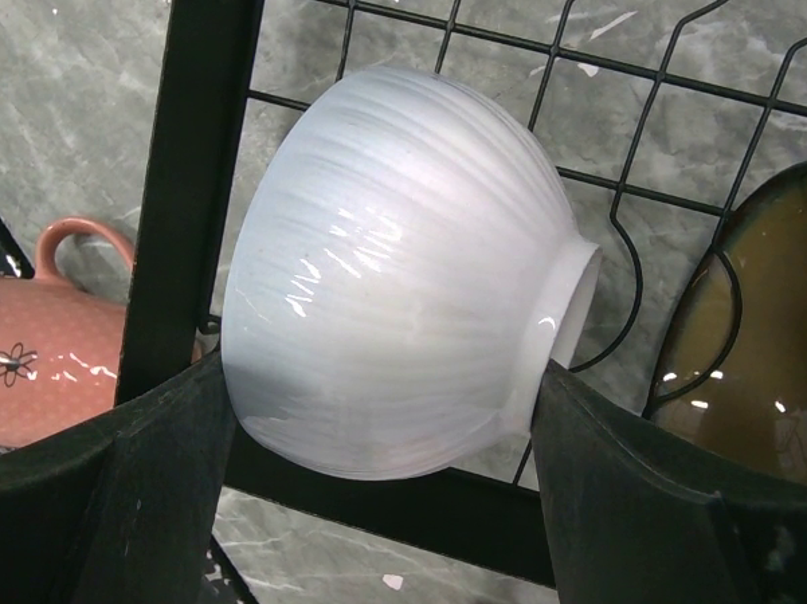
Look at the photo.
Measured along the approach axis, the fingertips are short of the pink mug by 3 cm.
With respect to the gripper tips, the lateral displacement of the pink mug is 14 cm to the left.
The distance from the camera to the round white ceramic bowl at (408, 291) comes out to 12 cm.
